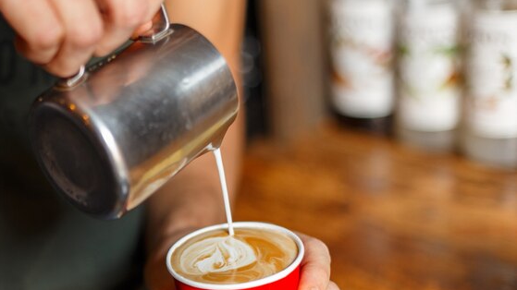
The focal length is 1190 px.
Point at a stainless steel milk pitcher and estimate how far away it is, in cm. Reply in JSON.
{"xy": [134, 118], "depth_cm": 61.6}
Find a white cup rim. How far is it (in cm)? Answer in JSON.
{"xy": [245, 283], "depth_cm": 66.2}
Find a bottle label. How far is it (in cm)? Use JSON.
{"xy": [363, 54], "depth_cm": 122.9}
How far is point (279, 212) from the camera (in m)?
1.141
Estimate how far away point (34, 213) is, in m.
0.803
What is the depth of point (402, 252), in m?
1.033
